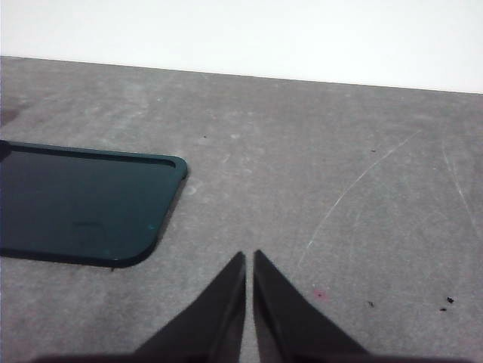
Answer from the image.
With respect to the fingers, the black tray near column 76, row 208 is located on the left.
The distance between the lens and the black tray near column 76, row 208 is 31 centimetres.
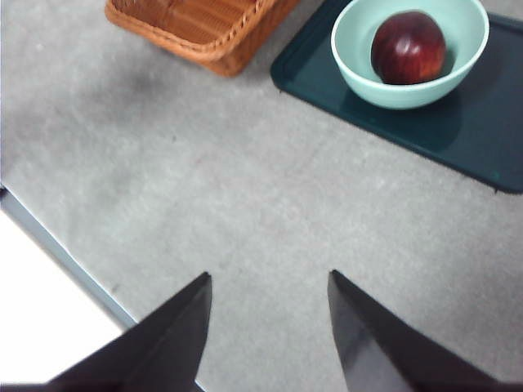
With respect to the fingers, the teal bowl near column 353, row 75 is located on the right.
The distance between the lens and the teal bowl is 30 centimetres.
